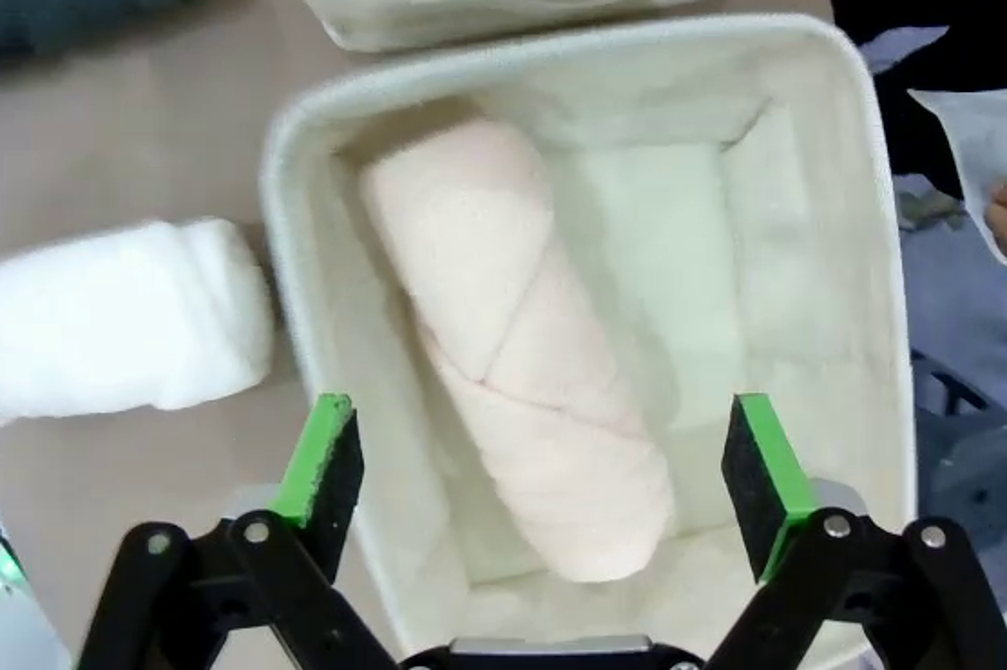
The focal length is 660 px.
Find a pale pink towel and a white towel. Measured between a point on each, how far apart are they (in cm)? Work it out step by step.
Pale pink towel: pixel (459, 205), depth: about 24.3 cm
White towel: pixel (149, 314), depth: about 23.8 cm
Difference across the image: about 14.1 cm
Depth difference = 24.3 - 23.8 = 0.5 cm
Straight-line distance = sqrt(difference across the image^2 + depth difference^2) = sqrt(14.1^2 + 0.5^2) = 14.1 cm
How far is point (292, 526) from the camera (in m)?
0.10
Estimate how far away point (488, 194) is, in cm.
24.5
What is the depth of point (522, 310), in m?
0.26
